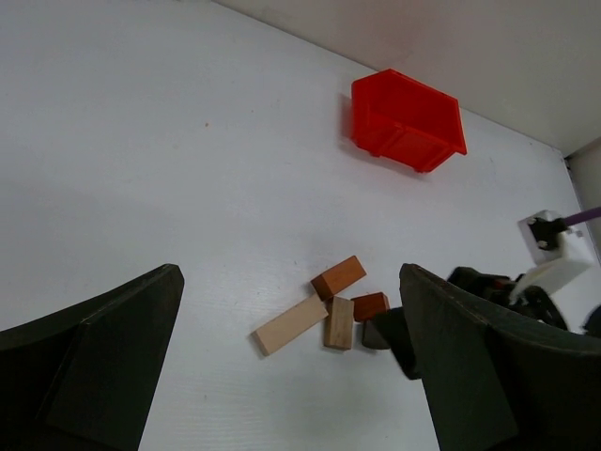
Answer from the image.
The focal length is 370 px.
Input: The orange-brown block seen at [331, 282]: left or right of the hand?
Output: right
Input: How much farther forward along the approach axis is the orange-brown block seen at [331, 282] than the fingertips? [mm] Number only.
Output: 146
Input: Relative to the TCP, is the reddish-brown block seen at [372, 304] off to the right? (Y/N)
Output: Y
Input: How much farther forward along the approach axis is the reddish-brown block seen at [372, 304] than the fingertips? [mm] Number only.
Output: 136
